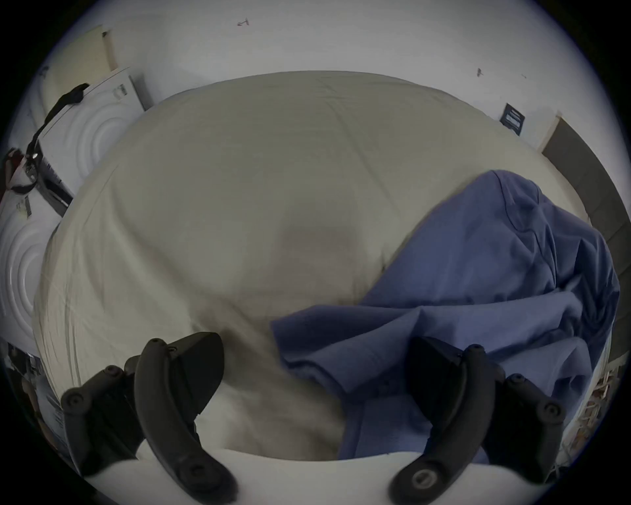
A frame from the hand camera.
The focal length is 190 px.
the spot at pixel (467, 199) observed depth: 10.7 centimeters.
camera-to-spot at pixel (443, 298) distance: 9.2 centimeters.
depth to the spot at pixel (296, 243): 9.7 centimeters.
the spot at pixel (422, 203) to the spot at pixel (296, 243) dist: 8.4 centimeters.
spatial distance the spot at pixel (240, 289) to the spot at pixel (212, 175): 9.1 centimeters.
distance from camera to the spot at pixel (376, 121): 16.2 centimeters.
estimated depth of the spot at pixel (422, 203): 10.5 centimeters.
